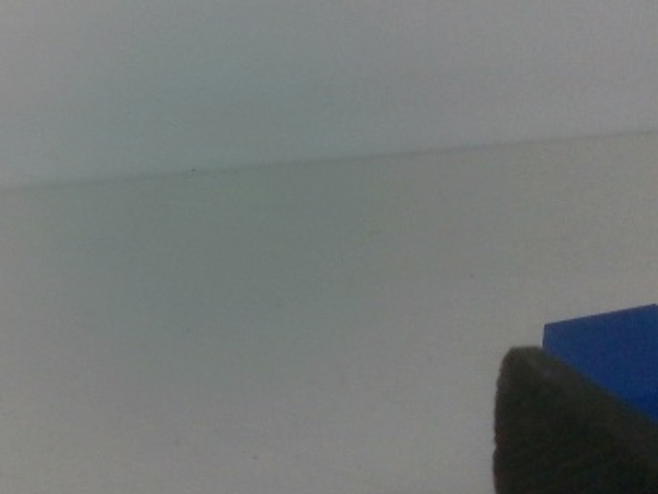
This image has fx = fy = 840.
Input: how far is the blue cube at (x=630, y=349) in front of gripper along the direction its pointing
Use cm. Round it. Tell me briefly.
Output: About 19 centimetres.
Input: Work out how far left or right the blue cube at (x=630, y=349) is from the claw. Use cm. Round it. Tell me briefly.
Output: 16 centimetres right to line up with the blue cube at (x=630, y=349).
